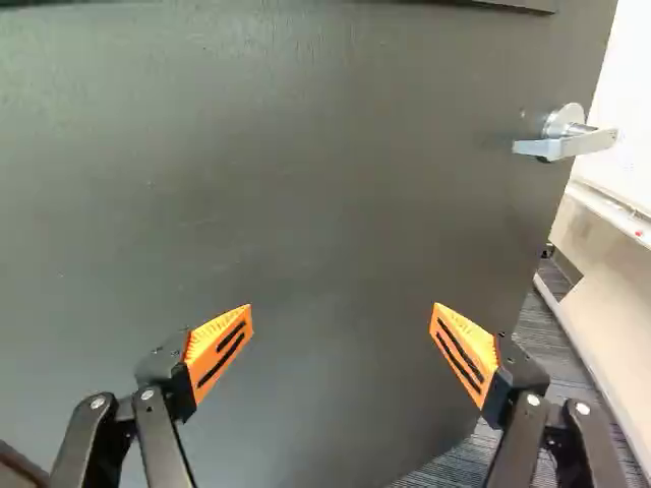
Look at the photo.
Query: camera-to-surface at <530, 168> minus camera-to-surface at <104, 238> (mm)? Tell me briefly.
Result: 154 millimetres farther.
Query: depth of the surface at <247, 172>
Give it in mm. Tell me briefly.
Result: Depth: 235 millimetres.
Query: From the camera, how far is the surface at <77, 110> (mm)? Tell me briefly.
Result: About 175 millimetres.
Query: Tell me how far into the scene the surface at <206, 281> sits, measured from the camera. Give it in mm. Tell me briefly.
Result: Looks like 267 millimetres.
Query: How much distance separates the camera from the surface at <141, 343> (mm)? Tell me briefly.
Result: Depth: 271 millimetres.
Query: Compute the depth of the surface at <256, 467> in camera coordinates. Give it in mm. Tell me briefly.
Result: Around 453 millimetres.
